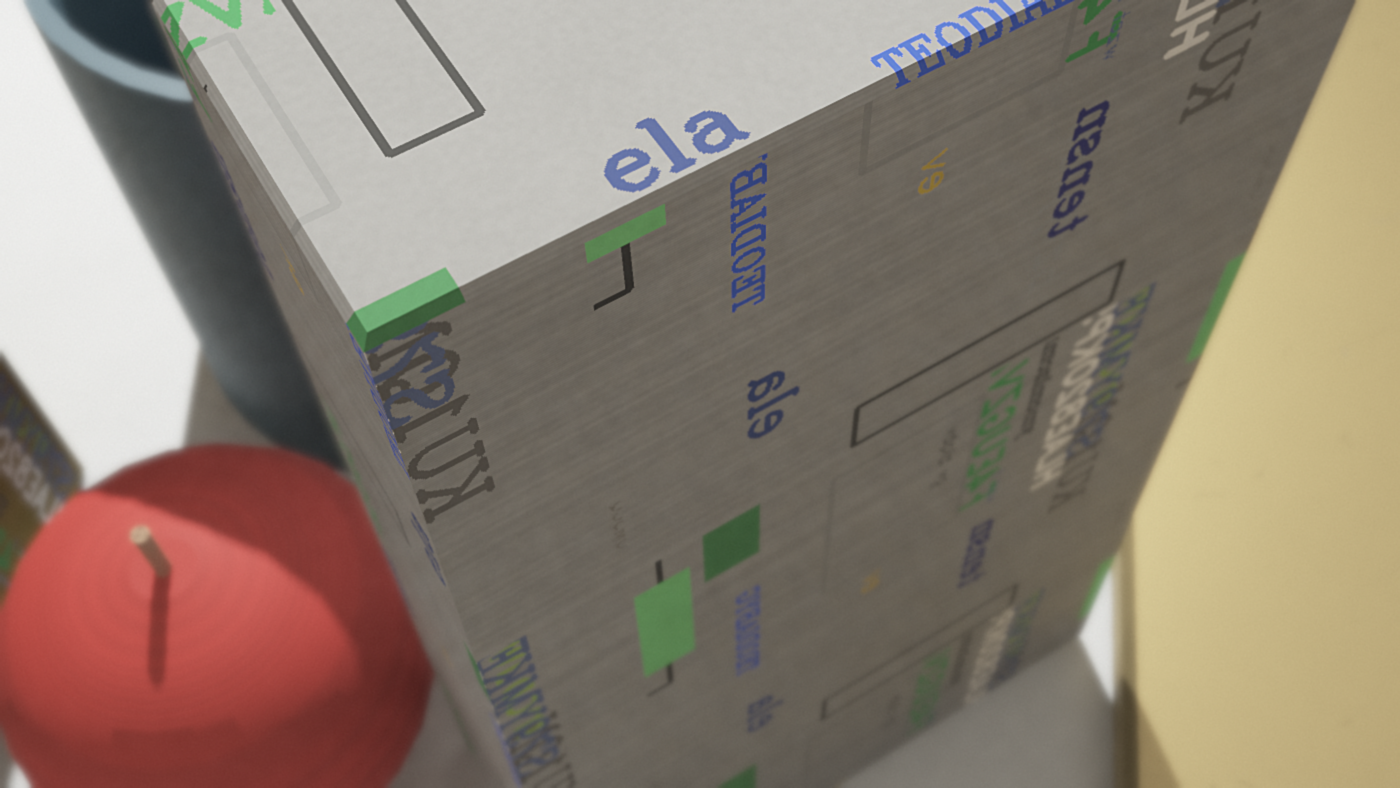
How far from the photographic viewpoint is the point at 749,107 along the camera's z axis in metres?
0.12

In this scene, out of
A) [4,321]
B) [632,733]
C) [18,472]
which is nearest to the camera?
[632,733]

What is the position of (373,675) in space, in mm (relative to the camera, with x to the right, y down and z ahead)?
(-45, 39, 225)

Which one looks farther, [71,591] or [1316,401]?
[1316,401]

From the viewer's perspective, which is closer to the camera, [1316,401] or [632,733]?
[632,733]

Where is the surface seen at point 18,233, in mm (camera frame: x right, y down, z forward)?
(-134, -32, 322)

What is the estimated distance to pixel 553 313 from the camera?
0.381ft

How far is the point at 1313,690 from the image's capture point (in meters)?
0.25

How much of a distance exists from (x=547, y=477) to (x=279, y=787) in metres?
0.11

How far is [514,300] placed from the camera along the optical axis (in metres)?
0.11

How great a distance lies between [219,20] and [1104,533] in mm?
153

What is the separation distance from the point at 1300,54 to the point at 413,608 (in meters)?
0.12

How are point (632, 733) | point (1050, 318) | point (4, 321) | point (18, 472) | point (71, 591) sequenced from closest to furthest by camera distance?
point (1050, 318) < point (632, 733) < point (71, 591) < point (18, 472) < point (4, 321)

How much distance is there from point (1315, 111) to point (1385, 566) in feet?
0.32

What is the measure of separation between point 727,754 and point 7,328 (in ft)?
0.58

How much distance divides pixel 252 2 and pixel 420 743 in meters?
0.17

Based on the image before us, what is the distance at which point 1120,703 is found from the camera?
0.843ft

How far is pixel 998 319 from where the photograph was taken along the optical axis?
0.16m

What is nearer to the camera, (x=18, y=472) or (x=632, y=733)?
(x=632, y=733)

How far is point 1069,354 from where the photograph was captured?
17.5 cm

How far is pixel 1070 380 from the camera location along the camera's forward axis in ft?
0.59

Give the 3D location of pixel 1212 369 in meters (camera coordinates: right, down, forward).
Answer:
(0.089, -0.004, 0.285)

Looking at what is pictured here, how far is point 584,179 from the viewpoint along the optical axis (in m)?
0.11
